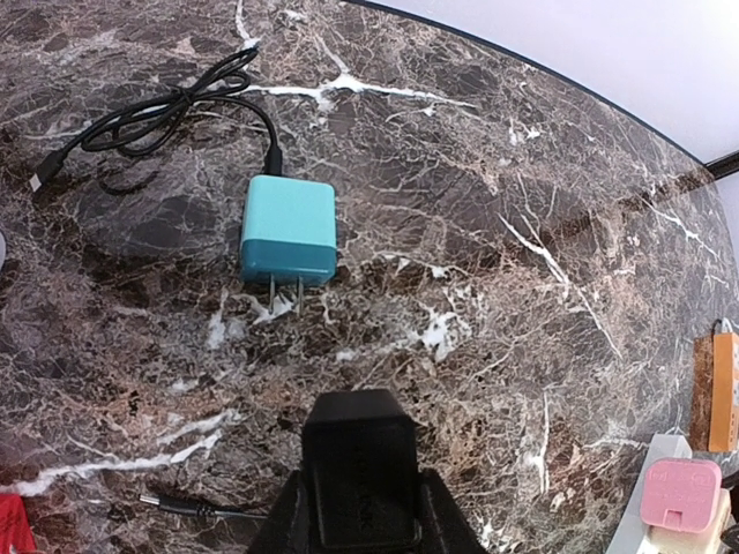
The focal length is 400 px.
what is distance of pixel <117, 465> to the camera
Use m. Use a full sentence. Pixel <117, 465> has a depth from the camera of 0.141 m.
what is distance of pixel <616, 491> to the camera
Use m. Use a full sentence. Pixel <616, 491> has a depth from the camera of 0.253 m.
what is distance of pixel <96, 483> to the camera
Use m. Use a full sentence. Pixel <96, 483> has a depth from the camera of 0.135 m.
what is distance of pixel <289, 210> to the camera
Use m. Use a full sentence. Pixel <289, 210> has a depth from the camera of 0.169 m.
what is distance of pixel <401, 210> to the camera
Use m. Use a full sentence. Pixel <401, 210> has a depth from the camera of 0.223 m.
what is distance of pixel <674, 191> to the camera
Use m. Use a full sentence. Pixel <674, 191> has a depth from the camera of 0.405 m.
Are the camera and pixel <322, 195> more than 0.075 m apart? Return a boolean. True
